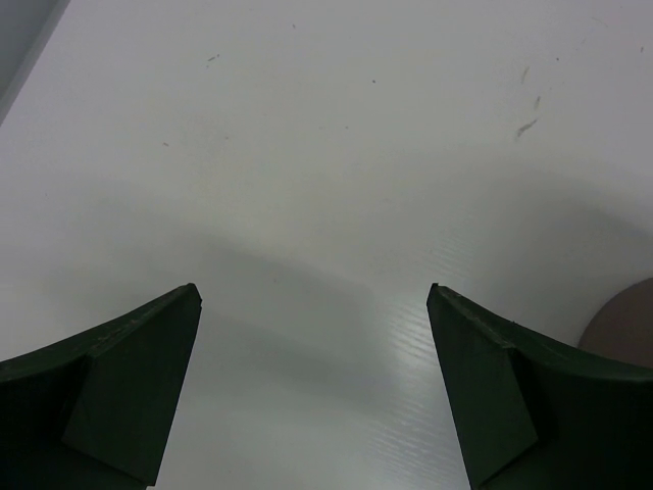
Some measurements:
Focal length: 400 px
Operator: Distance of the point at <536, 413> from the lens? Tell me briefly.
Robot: 2.9 inches, roughly.
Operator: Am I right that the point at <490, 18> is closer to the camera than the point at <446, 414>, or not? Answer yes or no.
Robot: No
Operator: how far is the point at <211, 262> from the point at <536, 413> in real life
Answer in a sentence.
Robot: I'd say 8.8 inches.
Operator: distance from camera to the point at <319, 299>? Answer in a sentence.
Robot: That's 10.1 inches.
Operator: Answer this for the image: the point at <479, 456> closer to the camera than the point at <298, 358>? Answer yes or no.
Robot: Yes
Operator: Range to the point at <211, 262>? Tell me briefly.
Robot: Roughly 10.3 inches from the viewpoint.
